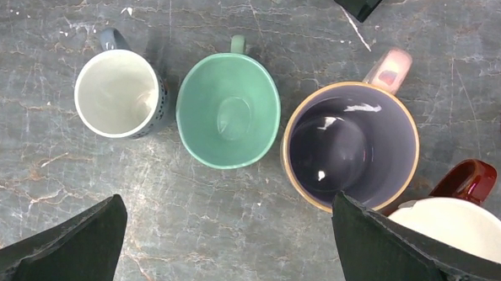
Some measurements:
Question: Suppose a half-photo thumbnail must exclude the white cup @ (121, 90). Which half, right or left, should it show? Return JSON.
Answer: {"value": "right"}

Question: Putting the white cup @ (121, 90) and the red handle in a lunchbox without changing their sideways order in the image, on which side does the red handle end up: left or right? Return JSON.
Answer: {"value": "right"}

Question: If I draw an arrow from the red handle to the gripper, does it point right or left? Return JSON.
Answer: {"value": "left"}

